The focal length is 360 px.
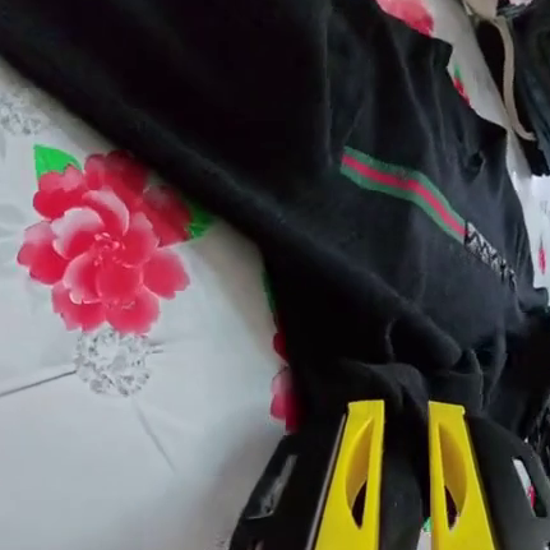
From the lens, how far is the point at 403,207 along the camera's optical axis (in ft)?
0.87

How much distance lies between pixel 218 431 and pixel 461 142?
389 millimetres

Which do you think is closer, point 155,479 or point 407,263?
point 155,479

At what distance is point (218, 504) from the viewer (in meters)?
0.16

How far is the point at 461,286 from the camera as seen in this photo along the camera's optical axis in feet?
1.09

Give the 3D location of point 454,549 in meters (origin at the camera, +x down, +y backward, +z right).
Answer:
(0.054, -0.051, 0.034)

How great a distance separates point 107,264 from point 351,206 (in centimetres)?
14.8

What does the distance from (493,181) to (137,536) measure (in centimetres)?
52.4

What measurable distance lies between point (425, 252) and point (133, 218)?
0.709 ft

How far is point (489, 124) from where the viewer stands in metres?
0.43

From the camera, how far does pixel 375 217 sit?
24.9cm

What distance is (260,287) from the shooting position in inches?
8.06

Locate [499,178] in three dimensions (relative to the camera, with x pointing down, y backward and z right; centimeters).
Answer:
(-15.8, -44.5, 29.3)

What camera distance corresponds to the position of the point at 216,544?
15.1cm

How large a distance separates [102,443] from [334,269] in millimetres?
143

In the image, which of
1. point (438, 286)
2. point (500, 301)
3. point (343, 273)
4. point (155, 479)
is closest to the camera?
point (155, 479)

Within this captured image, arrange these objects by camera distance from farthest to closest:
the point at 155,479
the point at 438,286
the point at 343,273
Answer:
the point at 438,286
the point at 343,273
the point at 155,479

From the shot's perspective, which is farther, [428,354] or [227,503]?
[428,354]

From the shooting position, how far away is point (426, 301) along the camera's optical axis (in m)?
0.28

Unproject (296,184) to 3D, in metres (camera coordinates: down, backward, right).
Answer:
(-0.051, -0.209, 0.010)

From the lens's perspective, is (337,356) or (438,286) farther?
(438,286)

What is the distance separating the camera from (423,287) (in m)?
0.28

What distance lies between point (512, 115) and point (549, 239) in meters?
0.36
